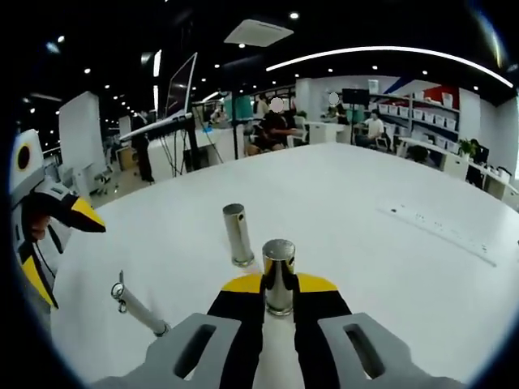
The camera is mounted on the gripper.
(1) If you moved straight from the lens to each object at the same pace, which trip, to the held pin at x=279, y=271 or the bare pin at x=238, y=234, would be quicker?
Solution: the held pin
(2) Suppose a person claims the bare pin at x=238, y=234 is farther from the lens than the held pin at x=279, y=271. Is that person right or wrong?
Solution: right
